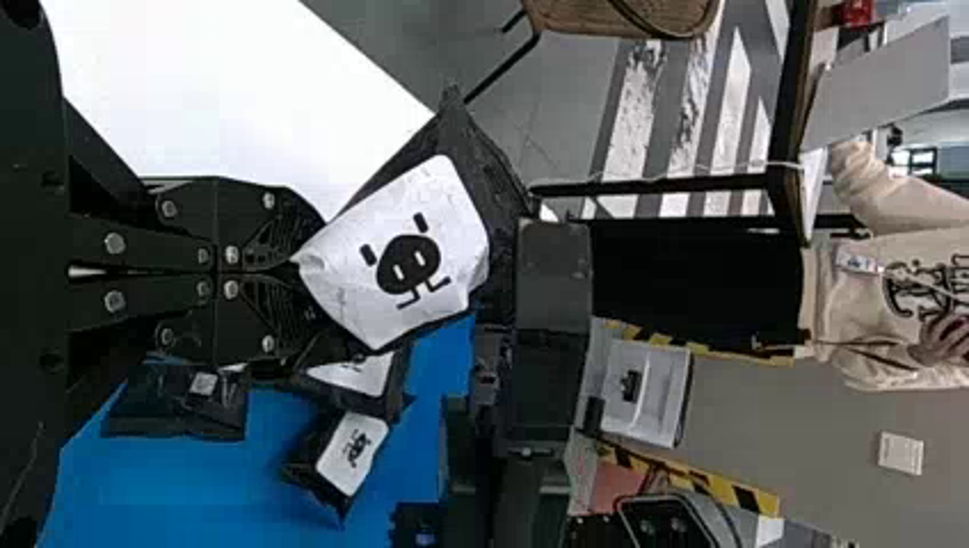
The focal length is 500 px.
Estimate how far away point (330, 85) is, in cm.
43.3
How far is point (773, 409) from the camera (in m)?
2.035
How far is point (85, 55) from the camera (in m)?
0.305
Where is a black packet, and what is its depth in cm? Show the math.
Position in the image: (327, 464)
Edge pixels: (303, 438), (369, 474)
Size in pixels = √((369 − 303)² + (474 − 438)²) = 75 px
True size ≈ 6.5 cm
Distance from the camera = focal length × true size / size in pixels = 500 × 6.5 / 75 = 43.3 cm
